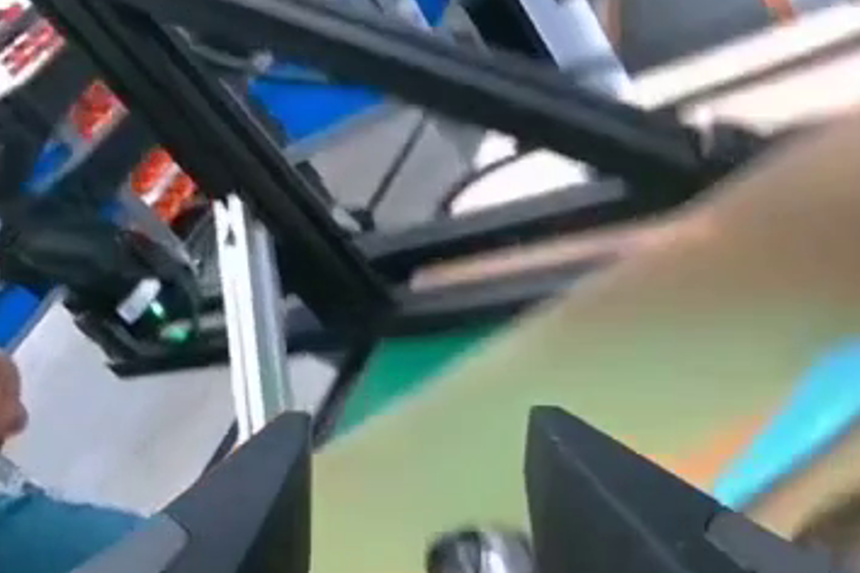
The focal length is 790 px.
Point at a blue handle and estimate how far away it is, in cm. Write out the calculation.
Position in the image: (846, 382)
Edge pixels: (785, 406), (826, 447)
Apparent span = √((826 − 785)² + (447 − 406)²) = 58 px
True span ≈ 1.6 cm
Depth = focal length × true span ÷ apparent span = 790 × 1.6 ÷ 58 = 21.8 cm
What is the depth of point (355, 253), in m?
0.384
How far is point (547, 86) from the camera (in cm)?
25.7
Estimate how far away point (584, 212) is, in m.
0.342
